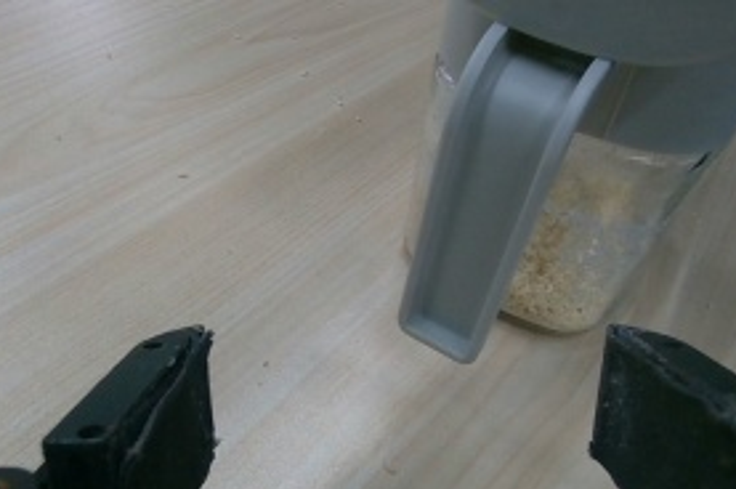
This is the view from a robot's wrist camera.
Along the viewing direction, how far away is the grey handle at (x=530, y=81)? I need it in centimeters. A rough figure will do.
10 centimeters or so.
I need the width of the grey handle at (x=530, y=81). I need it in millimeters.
Somewhere near 22 millimeters.
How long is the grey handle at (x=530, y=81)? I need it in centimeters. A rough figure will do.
It comes to about 7 centimeters.
